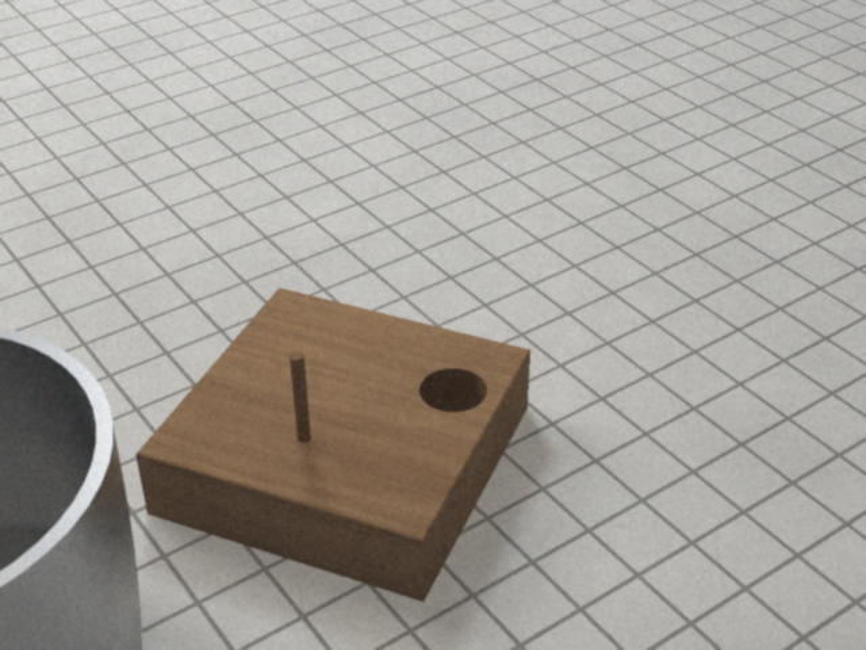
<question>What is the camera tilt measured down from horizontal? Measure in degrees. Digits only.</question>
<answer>38</answer>
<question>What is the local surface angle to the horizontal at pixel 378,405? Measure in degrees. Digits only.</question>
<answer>0</answer>
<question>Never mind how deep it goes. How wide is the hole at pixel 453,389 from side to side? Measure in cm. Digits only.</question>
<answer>2.2</answer>
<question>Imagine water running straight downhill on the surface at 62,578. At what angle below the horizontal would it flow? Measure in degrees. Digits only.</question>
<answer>89</answer>
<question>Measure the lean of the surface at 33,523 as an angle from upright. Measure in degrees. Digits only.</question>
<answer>6</answer>
